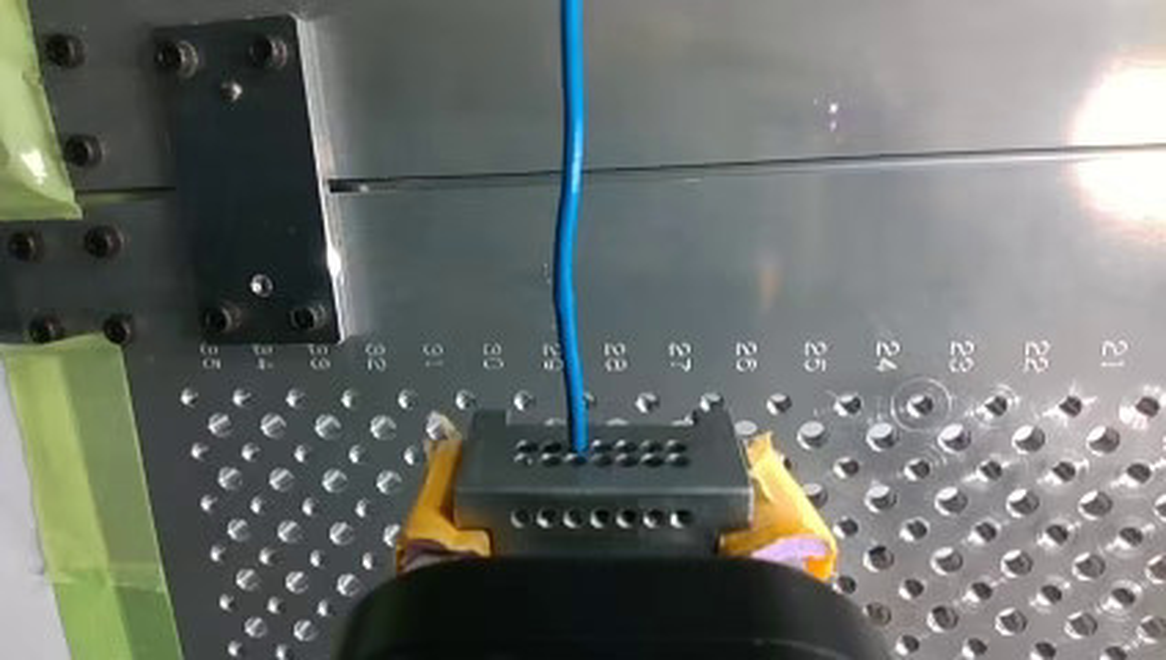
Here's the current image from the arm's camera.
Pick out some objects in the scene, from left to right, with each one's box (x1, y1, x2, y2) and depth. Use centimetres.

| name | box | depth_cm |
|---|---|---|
| green tape | [0, 0, 80, 220] | 27.4 |
| green tape | [3, 338, 182, 660] | 29.8 |
| black bolt | [8, 231, 44, 264] | 28.2 |
| black bolt | [28, 316, 66, 344] | 29.0 |
| black bolt | [44, 33, 85, 69] | 26.1 |
| black bolt | [63, 135, 104, 168] | 27.0 |
| black bolt | [82, 226, 124, 258] | 27.8 |
| black bolt | [102, 314, 138, 346] | 28.5 |
| black bolt | [154, 38, 201, 77] | 25.1 |
| black metal plate | [154, 16, 341, 344] | 25.5 |
| black bolt | [201, 302, 239, 336] | 27.2 |
| black bolt | [248, 36, 289, 69] | 24.6 |
| black bolt | [289, 302, 327, 333] | 26.6 |

